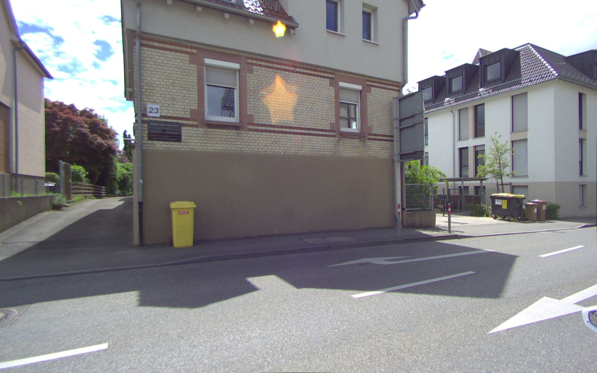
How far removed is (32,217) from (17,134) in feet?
22.6

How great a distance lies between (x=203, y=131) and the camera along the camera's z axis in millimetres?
8303

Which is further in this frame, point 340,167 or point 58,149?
point 58,149

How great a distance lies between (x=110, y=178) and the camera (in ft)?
114

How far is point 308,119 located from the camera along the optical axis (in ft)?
32.2

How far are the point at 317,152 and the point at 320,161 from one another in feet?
1.03

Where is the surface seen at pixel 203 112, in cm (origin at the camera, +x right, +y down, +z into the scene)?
(-271, -206, 856)

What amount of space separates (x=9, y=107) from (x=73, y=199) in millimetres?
4799

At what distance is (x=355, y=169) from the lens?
10626 millimetres

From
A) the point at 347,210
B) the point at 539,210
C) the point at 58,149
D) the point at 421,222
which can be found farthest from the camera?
the point at 58,149

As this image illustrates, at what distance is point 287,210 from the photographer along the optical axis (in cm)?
946

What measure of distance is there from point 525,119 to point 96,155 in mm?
32784

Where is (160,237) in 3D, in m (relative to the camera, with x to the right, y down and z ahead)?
(-3.56, 1.20, 7.80)

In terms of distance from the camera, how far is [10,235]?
7.81 m

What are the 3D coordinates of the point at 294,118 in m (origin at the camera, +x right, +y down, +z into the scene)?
(-0.20, -2.12, 9.58)

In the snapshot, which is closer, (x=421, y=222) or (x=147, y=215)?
(x=147, y=215)

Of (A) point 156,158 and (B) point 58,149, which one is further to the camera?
(B) point 58,149

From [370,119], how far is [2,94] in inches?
591

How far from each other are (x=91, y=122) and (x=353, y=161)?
86.4 ft

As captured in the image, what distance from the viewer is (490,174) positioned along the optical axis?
2126cm

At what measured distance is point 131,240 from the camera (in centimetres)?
756

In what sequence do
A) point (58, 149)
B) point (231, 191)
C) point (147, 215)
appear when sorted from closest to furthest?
point (147, 215) → point (231, 191) → point (58, 149)

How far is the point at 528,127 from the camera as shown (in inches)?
754
